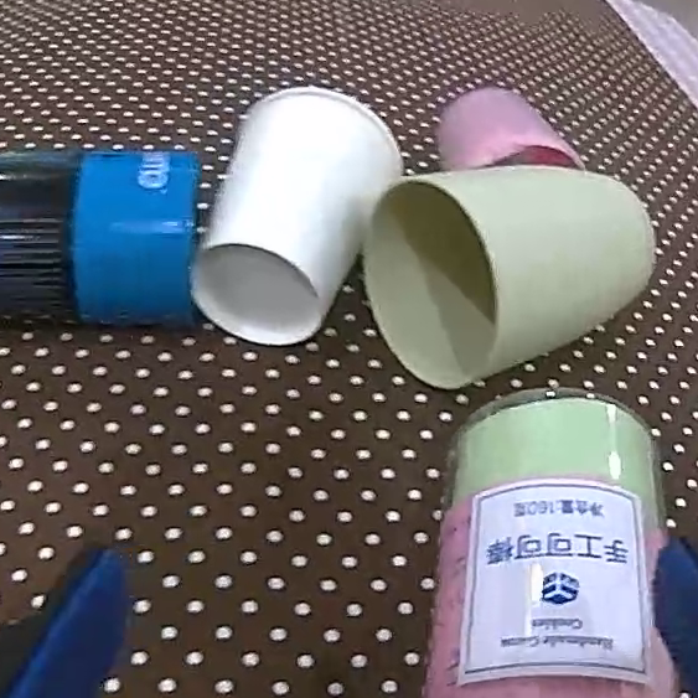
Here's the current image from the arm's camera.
Input: After releasing the white cup seen at 295,212, which way in the camera image should the wrist move to get to the pale green cup seen at 506,268, left or right?
[A] left
[B] right
Output: B
Input: A box must be placed so both the white cup seen at 295,212 and the pink cup seen at 500,132 are to its right in the image. Which one should it sit just beside, the pink cup seen at 500,132 or the white cup seen at 295,212?
[A] the white cup
[B] the pink cup
Output: A
Input: If the pink cup seen at 500,132 were pushed a little toward the right edge of the frame, would it get farther from the centre?
[A] yes
[B] no
Output: A
Input: Which half of the picture (left or right) would you mask so that the pale green cup seen at 506,268 disappears?
[A] right
[B] left
Output: A
